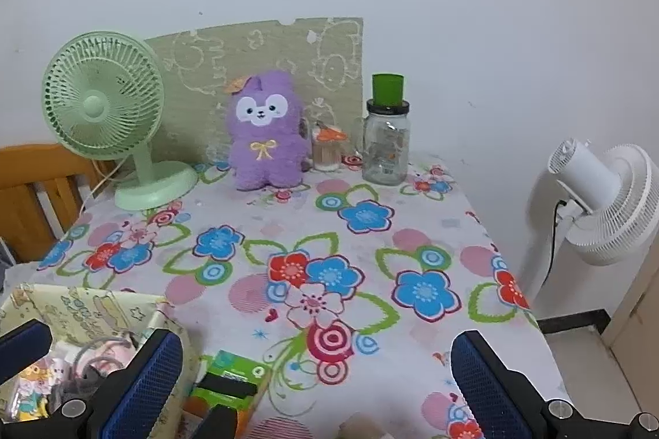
To stop the purple plush toy from being pushed sideways into the white floor fan, which side of the purple plush toy should a stopper go on, right or left, as the camera sees it? right
If the white floor fan were pushed to the right in the image, would it end up nearer the photo's centre? no
